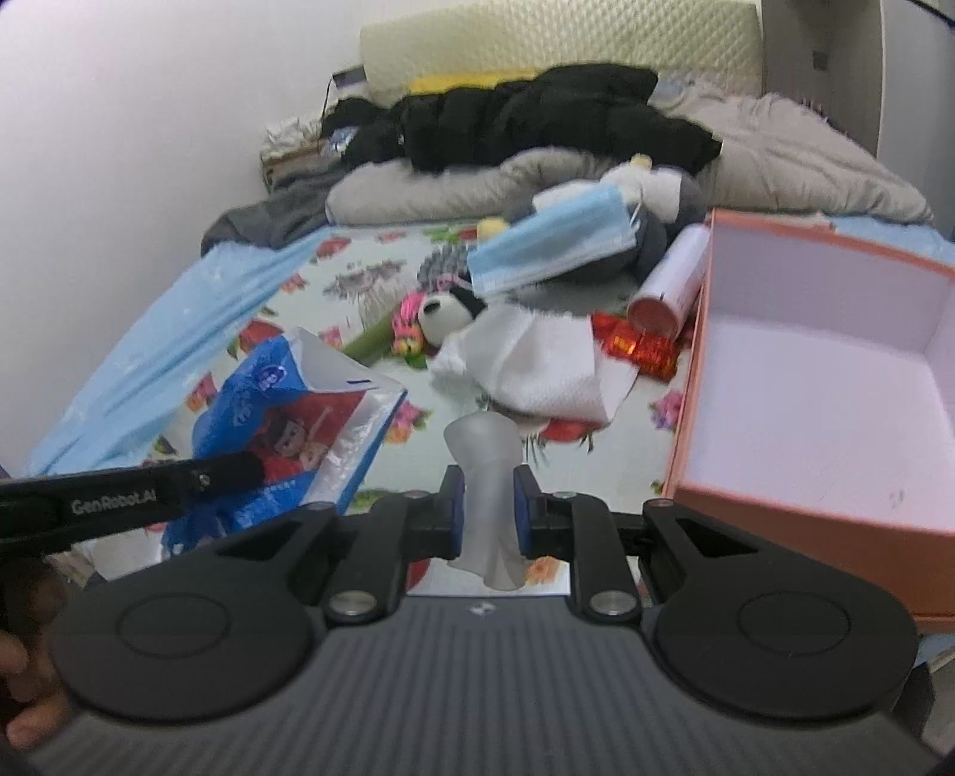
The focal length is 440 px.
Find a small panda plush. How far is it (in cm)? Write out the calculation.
Pixel: (449, 311)
Opposite edges: (421, 330), (471, 291)
Apparent size = sqrt((471 - 421)^2 + (330 - 291)^2) = 63 px
True size: about 6.4 cm
Depth = focal length * true size / apparent size = 440 * 6.4 / 63 = 44.7 cm
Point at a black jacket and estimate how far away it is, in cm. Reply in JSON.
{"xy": [595, 108], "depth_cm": 61.4}
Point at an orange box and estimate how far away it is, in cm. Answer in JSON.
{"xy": [817, 437], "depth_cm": 29.6}
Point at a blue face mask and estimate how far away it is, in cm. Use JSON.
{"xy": [588, 227], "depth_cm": 41.1}
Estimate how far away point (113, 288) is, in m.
1.05
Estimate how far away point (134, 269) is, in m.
1.12
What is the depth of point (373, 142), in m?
0.94
